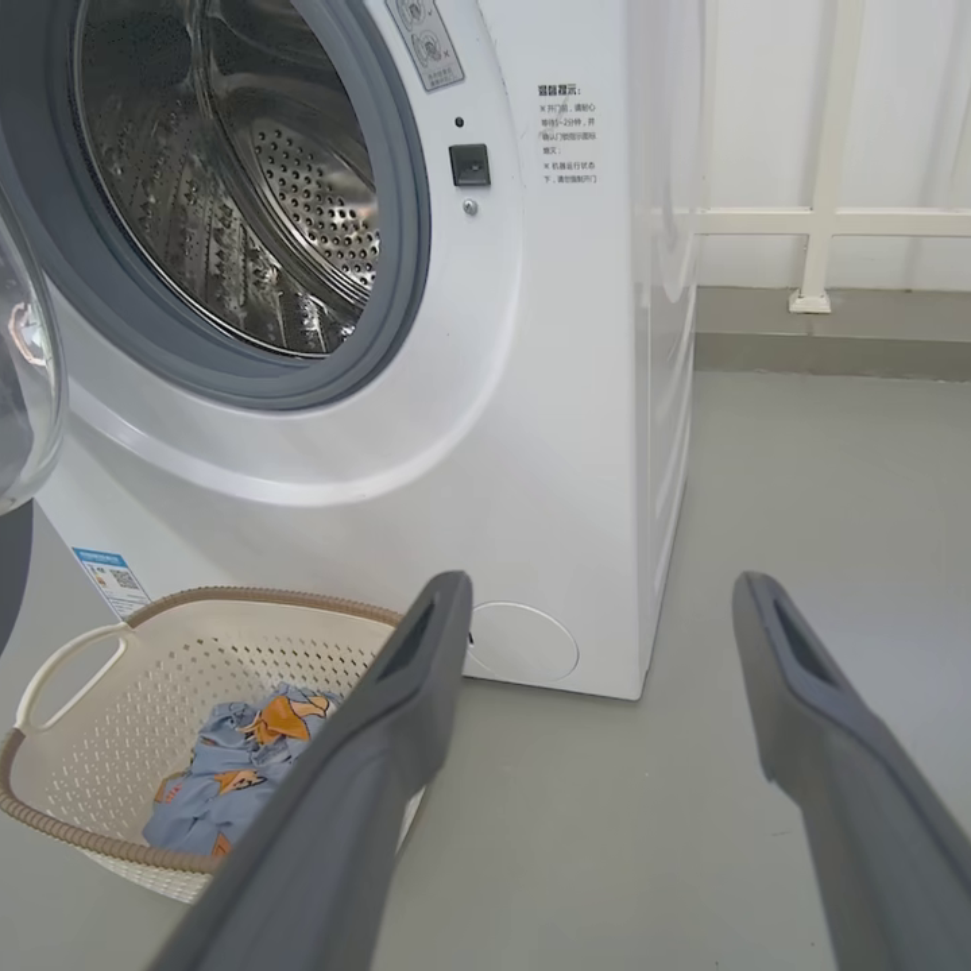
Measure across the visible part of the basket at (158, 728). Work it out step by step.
Physical span ≈ 21.9 cm
Edges: (71, 845), (264, 589)
Span in the image = √((264 - 71)² + (845 - 589)²) = 321 px
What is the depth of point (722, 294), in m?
1.23
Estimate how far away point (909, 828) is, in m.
0.06
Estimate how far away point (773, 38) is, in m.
0.99
